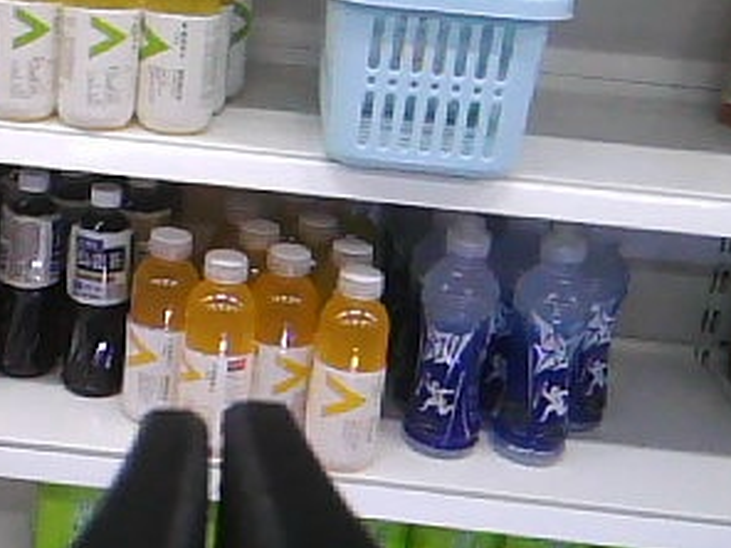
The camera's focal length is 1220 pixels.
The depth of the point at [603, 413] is 52in.
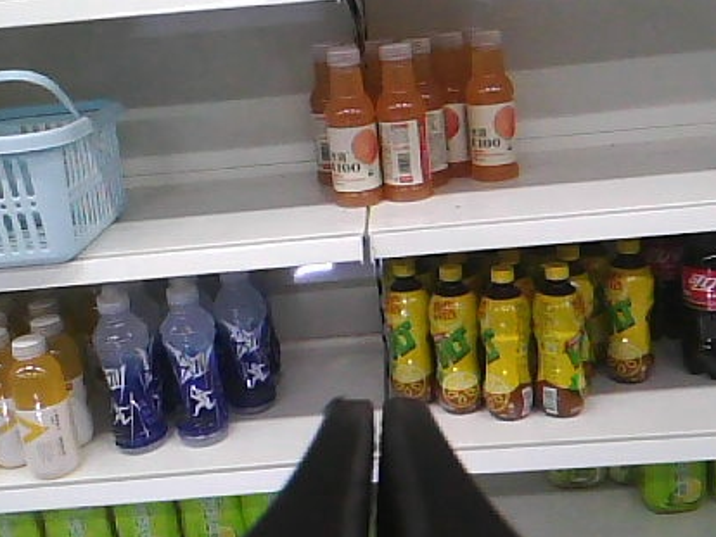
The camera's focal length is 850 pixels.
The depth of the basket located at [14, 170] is 37in.
